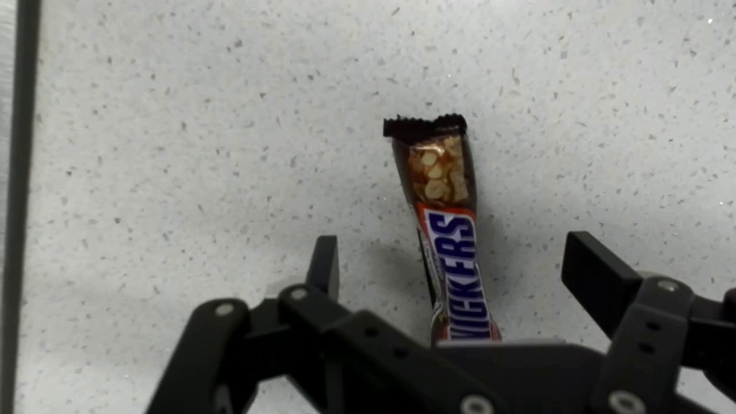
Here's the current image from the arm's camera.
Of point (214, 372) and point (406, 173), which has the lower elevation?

point (406, 173)

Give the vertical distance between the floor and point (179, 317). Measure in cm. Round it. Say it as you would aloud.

zero centimetres

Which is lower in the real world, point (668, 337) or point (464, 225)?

point (464, 225)

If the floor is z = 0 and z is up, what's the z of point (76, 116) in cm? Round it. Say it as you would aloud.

zero centimetres

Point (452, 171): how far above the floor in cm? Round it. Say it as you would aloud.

two centimetres

